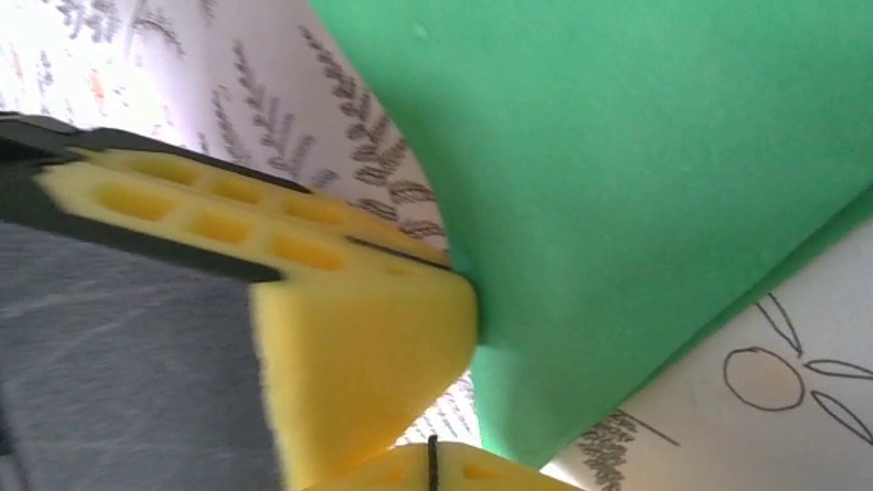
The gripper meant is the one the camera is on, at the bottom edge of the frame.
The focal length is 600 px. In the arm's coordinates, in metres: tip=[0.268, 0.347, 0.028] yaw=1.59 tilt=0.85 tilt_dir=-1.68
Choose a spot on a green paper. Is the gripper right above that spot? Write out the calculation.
Green paper: pixel (639, 77)
Going straight down, the gripper lands at: (501, 426)
Error right in the picture ≈ 0.018 m
Error up in the picture ≈ 0.060 m
Picture right, in the arm's axes = (cos(yaw), sin(yaw)) = (cos(1.59), sin(1.59)) = (-0.019, 1.000)
Picture up, in the arm's axes = (-sin(yaw), cos(yaw)) = (-1.000, -0.019)
Move = error right · picture right + error up · picture up = 0.018 · (-0.019, 1.000) + 0.060 · (-1.000, -0.019) = (-0.060, 0.017) m
New position = tip + move = (0.268, 0.347) + (-0.060, 0.017) = (0.208, 0.364) m
Distance to move = √((-0.060)² + 0.017²) = 0.062 m
Lined up (within 0.02 m)? 0.062 ≥ 0.02, so no
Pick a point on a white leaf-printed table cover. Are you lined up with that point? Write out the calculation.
White leaf-printed table cover: pixel (134, 3)
Going straight down, the gripper lands at: (501, 426)
Error right in the picture ≈ -0.142 m
Error up in the picture ≈ 0.075 m
Picture right, in the arm's axes = (cos(yaw), sin(yaw)) = (cos(1.59), sin(1.59)) = (-0.019, 1.000)
Picture up, in the arm's axes = (-sin(yaw), cos(yaw)) = (-1.000, -0.019)
Move = error right · picture right + error up · picture up = -0.142 · (-0.019, 1.000) + 0.075 · (-1.000, -0.019) = (-0.072, -0.143) m
New position = tip + move = (0.268, 0.347) + (-0.072, -0.143) = (0.196, 0.204) m
Distance to move = √((-0.072)² + (-0.143)²) = 0.160 m
Lined up (within 0.02 m)? 0.160 ≥ 0.02, so no
